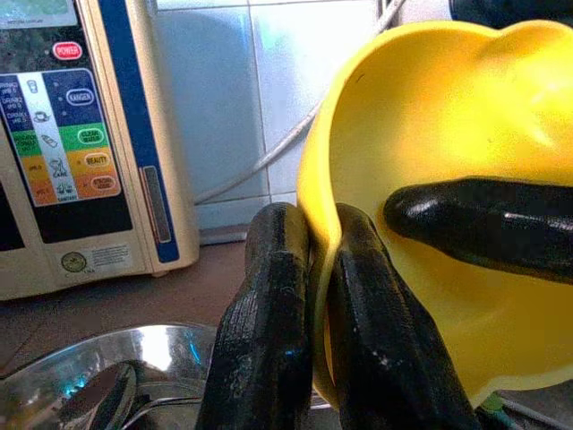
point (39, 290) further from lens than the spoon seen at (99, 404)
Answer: yes
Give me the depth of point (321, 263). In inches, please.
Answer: I'd estimate 3.2 in.
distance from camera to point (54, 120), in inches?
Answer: About 10.9 in.
